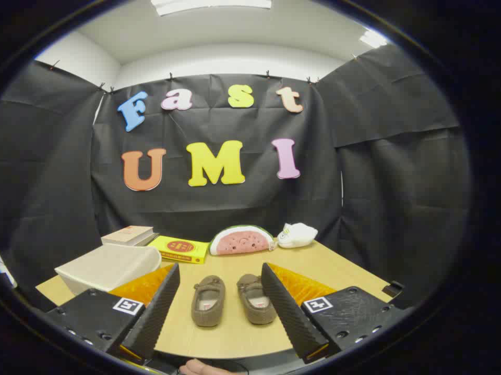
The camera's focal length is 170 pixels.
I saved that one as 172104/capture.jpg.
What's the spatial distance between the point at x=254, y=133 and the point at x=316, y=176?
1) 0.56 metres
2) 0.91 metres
1
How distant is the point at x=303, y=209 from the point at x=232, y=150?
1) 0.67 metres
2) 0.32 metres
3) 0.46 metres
1
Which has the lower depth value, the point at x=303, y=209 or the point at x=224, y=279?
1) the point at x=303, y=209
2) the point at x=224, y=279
2
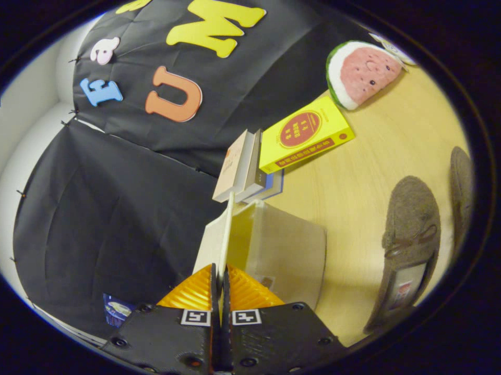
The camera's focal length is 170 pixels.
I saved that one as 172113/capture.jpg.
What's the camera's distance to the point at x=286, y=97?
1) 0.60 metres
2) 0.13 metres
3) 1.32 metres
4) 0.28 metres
1
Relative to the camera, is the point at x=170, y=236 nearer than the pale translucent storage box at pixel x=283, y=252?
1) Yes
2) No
2
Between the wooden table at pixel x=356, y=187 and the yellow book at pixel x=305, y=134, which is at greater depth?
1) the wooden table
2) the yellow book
2
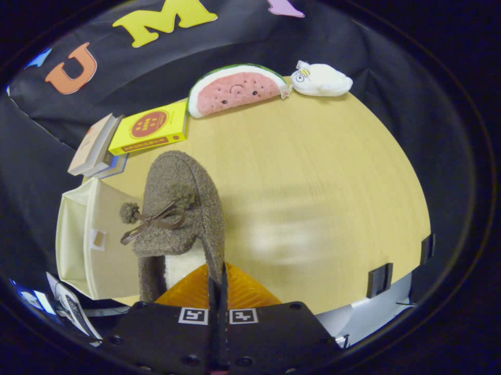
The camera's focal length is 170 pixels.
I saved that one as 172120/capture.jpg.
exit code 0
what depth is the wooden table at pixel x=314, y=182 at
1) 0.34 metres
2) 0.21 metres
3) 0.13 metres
1
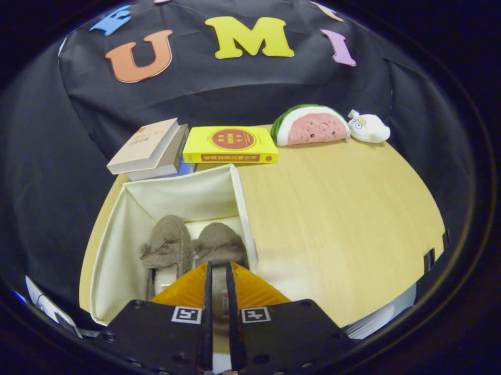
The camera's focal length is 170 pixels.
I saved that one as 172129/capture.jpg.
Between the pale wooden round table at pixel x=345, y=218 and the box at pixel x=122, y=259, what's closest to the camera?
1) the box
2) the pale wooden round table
1
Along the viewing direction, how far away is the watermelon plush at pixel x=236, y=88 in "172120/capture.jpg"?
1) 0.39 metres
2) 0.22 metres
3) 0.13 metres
1
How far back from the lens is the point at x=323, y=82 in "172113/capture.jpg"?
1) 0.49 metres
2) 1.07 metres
1
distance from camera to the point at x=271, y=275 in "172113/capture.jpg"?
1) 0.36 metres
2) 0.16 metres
2
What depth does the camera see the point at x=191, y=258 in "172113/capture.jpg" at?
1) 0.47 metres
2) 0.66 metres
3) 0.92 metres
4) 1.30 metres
3
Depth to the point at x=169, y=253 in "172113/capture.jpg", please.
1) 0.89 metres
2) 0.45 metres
1
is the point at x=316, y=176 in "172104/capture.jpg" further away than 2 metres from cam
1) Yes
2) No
2
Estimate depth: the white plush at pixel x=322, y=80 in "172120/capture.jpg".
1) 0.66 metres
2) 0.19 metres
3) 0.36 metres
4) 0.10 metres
3
